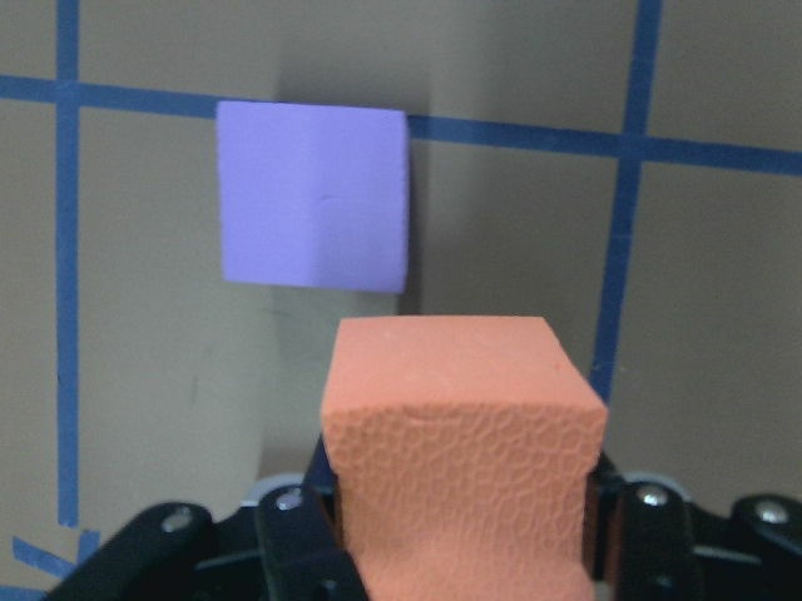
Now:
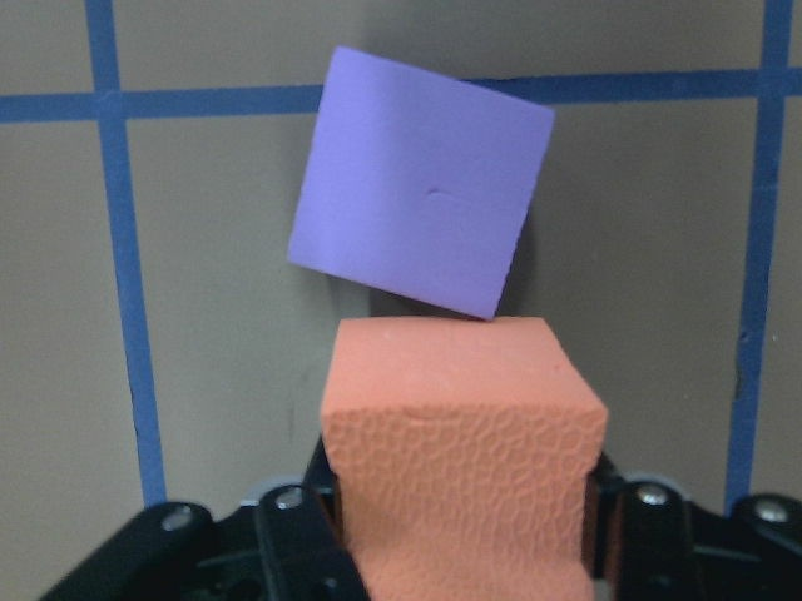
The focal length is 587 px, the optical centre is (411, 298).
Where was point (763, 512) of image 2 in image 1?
on the gripper
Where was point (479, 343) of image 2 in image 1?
moved
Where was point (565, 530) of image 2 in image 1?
moved
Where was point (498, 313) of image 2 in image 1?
hidden
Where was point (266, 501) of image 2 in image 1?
on the gripper
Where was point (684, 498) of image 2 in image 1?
on the gripper
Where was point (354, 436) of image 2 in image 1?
moved
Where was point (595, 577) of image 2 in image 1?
on the gripper
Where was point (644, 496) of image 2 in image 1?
on the gripper
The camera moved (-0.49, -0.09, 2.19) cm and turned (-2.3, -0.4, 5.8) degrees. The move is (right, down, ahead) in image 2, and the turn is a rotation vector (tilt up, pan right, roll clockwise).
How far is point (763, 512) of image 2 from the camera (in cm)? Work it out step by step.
In image 1: it moves with the camera, so can't triangulate
Depth ≈ 10.1 cm
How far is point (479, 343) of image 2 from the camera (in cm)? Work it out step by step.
In image 1: it moved, so can't triangulate
Depth ≈ 15.2 cm
